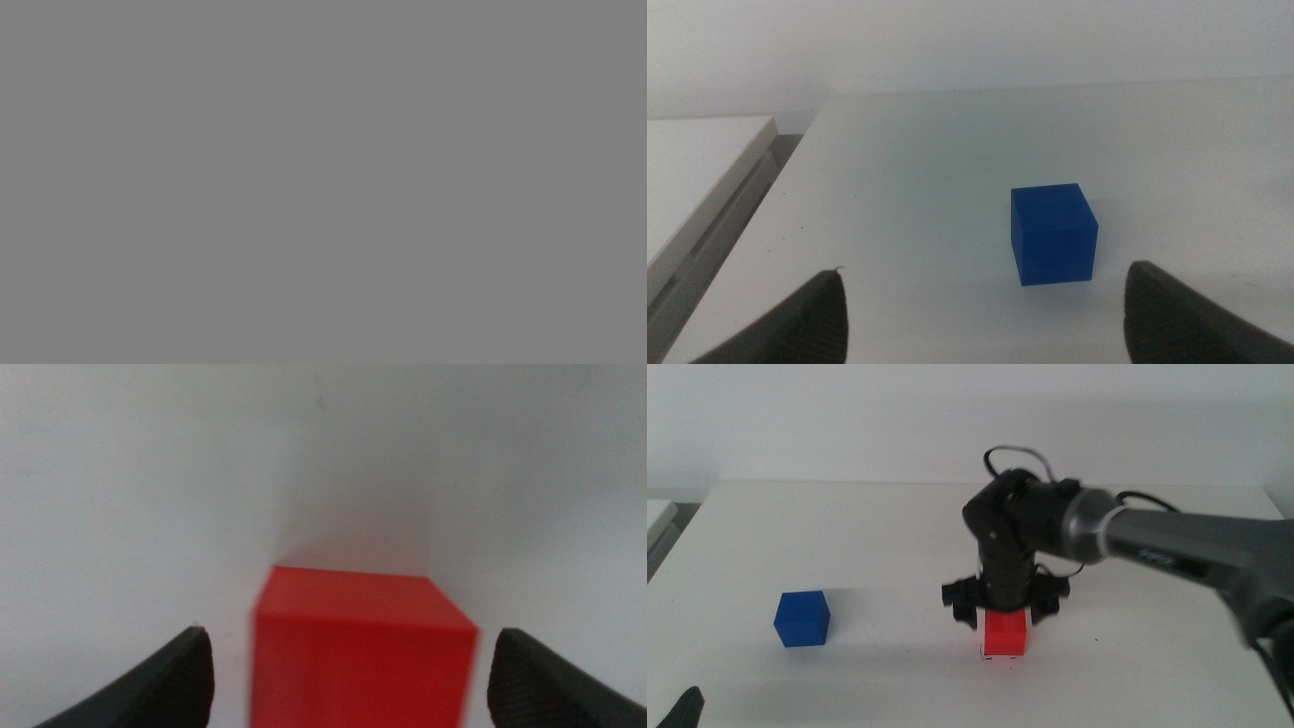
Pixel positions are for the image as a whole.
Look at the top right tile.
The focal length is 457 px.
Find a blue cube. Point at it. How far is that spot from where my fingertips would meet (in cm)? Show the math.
Where the fingertips would meet: at (985, 301), depth ~ 11.9 cm
Blue cube: at (1052, 235), depth ~ 29.1 cm
Ahead = object depth - fingertip depth = 29.1 - 11.9 = 17.2 cm
Right of the fingertips ~ 4.9 cm
Down from the fingertips ~ 0.3 cm
Straight-line distance = sqrt(ahead**2 + right**2 + down**2) = sqrt(17.2**2 + 4.9**2 + 0.3**2) = 17.9 cm
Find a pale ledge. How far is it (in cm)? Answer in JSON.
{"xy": [697, 192], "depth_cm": 43.3}
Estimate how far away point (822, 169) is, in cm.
46.8
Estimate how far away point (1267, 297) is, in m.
0.302
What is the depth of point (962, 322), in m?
0.299
